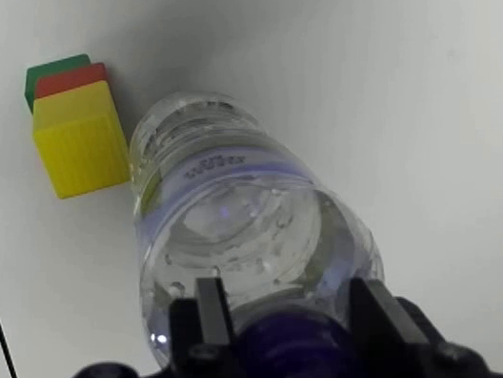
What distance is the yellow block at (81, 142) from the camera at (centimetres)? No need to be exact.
It's roughly 39 cm from the lens.

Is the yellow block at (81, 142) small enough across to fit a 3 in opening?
yes

